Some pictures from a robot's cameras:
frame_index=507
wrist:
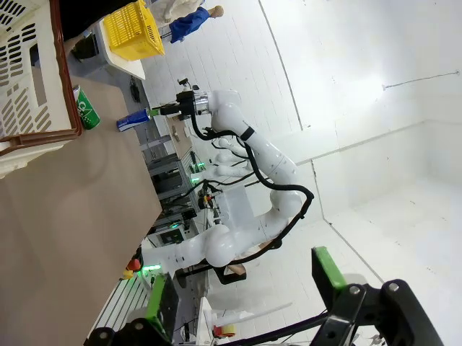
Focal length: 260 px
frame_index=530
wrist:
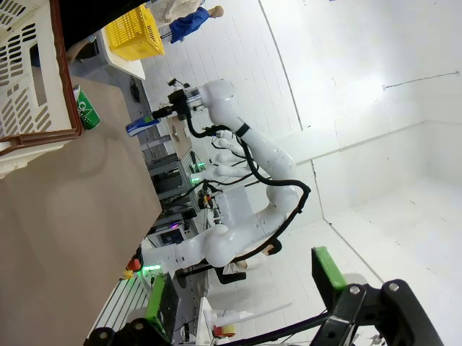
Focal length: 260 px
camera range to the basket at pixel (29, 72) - 0.3m.
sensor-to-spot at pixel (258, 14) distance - 3.3m.
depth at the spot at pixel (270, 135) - 3.8m.
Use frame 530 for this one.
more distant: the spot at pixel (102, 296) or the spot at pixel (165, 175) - The spot at pixel (165, 175).
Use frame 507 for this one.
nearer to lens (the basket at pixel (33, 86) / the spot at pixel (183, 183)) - The basket at pixel (33, 86).
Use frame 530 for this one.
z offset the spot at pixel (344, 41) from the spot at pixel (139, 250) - 2.3m.
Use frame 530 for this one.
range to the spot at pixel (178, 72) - 3.5m.
